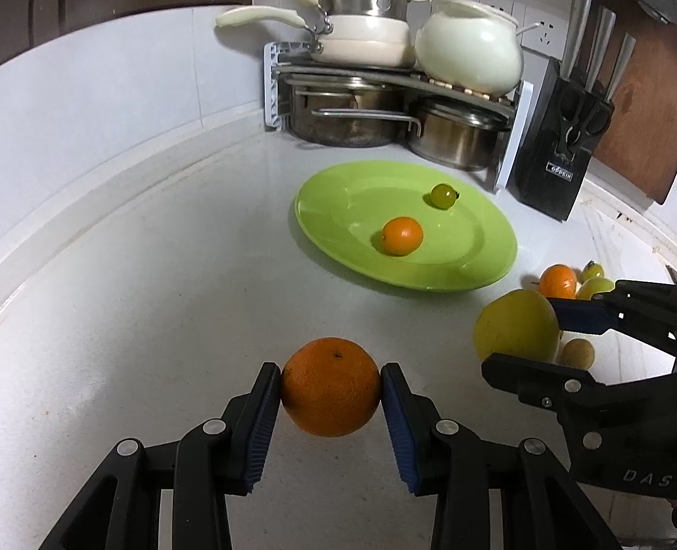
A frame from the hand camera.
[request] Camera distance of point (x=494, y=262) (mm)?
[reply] About 241mm
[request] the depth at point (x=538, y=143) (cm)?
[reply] About 32.1cm
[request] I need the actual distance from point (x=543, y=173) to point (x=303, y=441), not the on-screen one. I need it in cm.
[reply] About 42.8cm
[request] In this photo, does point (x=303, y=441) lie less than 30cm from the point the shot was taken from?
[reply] Yes
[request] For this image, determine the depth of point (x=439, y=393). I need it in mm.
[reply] About 170mm
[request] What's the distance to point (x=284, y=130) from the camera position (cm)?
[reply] About 50.3cm
